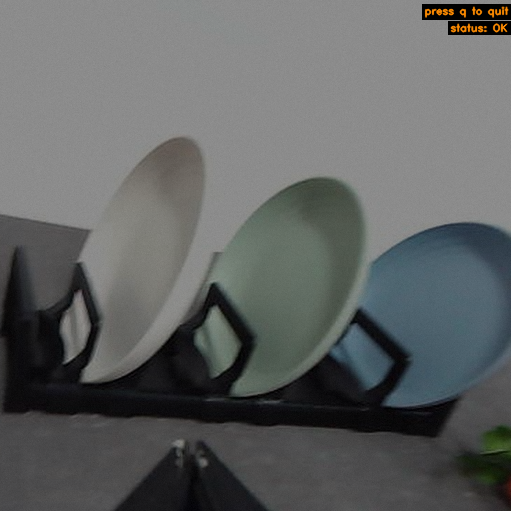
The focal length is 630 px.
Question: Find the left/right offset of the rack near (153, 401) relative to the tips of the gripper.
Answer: 2.9 cm left, roughly.

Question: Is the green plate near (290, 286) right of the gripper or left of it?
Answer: The answer is right.

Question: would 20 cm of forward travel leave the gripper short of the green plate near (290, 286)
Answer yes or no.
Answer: yes

